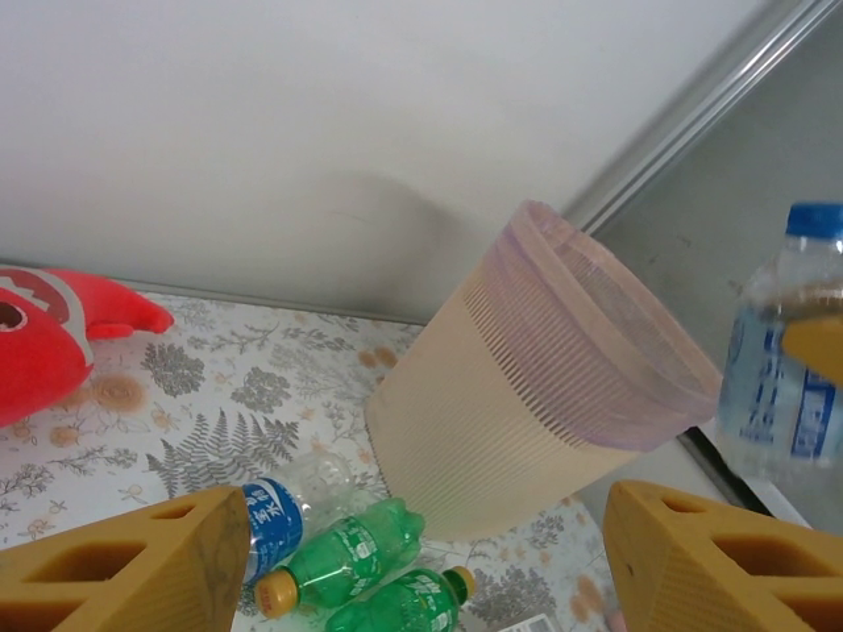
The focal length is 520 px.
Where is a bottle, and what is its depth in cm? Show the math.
Pixel: (370, 545)
Edges: (322, 533), (360, 593)
Size in the image = √((360 − 322)² + (593 − 533)²) = 71 px
Real size ≈ 5.5 cm
Distance from the camera = focal length × real size ÷ size in the image = 520 × 5.5 ÷ 71 = 40.3 cm
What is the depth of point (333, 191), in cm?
63.1
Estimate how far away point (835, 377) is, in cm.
26.2
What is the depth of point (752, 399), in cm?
30.1
